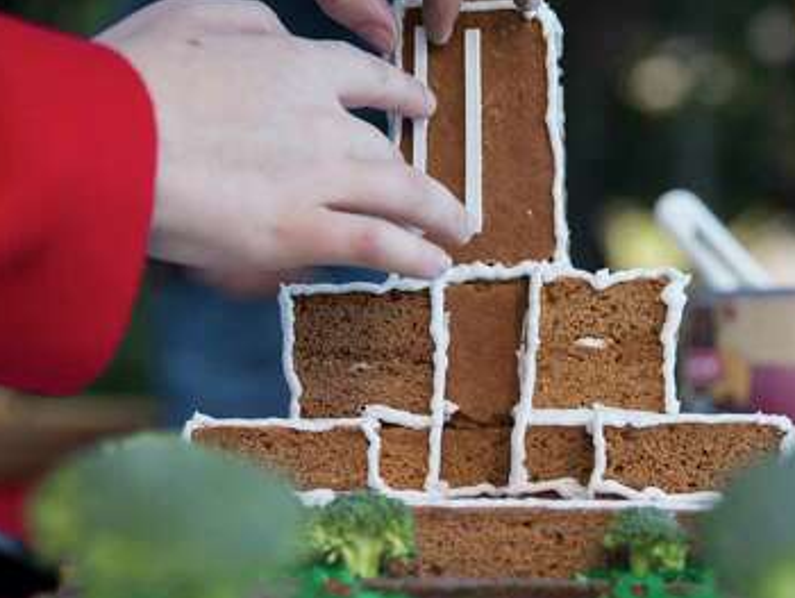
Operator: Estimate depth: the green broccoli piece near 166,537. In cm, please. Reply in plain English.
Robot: The camera is 62.6 centimeters from the green broccoli piece near 166,537.
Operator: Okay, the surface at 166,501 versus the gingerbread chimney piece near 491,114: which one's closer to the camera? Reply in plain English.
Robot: Closer: the surface at 166,501
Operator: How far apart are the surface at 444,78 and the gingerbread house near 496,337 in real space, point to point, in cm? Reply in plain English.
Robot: roughly 9.7 centimeters
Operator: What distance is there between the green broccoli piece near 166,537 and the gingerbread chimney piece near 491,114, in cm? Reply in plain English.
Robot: It's about 35.3 centimeters.
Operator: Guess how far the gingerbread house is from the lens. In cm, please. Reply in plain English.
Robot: Approximately 92.6 centimeters.
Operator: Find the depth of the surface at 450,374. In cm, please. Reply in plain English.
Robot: 92.5 centimeters or so.
